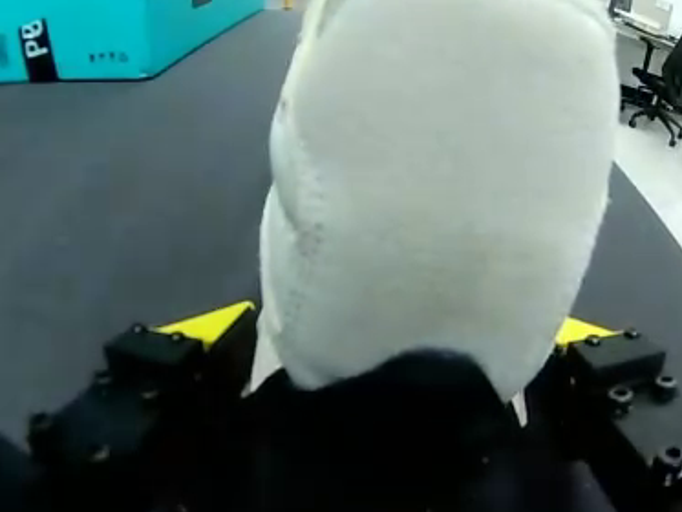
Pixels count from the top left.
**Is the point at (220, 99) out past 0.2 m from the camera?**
yes

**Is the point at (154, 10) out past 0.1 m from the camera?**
yes

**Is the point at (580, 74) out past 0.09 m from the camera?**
no

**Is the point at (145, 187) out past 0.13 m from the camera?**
yes

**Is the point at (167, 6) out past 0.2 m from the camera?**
yes

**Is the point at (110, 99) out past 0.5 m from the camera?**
no

